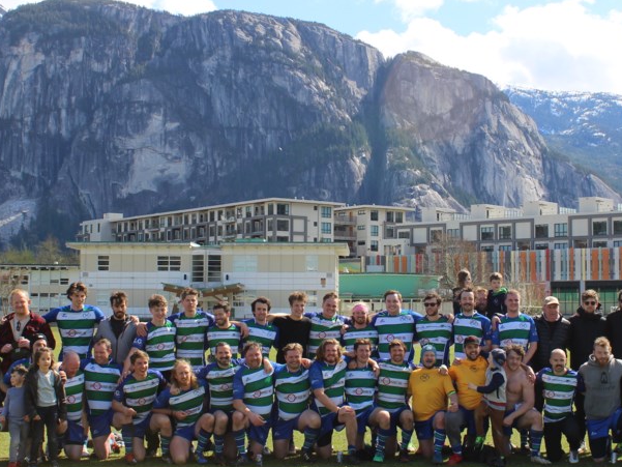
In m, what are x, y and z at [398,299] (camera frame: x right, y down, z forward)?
(1.28, 0.96, 12.35)

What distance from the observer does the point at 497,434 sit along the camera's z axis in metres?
11.3

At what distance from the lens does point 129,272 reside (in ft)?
221

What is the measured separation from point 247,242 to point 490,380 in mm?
59337

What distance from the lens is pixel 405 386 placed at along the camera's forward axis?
460 inches

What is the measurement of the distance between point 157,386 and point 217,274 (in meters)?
58.0

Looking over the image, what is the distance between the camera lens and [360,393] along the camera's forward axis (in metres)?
11.7

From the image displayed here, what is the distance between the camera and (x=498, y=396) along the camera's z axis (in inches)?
448

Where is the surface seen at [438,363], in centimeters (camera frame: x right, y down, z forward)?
(178, 183, 1192)

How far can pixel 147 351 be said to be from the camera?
40.5 feet

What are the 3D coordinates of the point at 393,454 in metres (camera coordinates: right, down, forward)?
(1.14, 3.02, 11.73)

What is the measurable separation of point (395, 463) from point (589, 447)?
2.76m

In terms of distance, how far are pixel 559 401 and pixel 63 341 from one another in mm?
6989

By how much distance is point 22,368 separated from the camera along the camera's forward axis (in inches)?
440

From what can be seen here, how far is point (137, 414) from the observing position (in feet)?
38.0

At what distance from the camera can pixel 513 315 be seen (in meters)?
12.1

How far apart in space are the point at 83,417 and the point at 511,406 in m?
5.78

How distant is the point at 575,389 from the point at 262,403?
4229mm
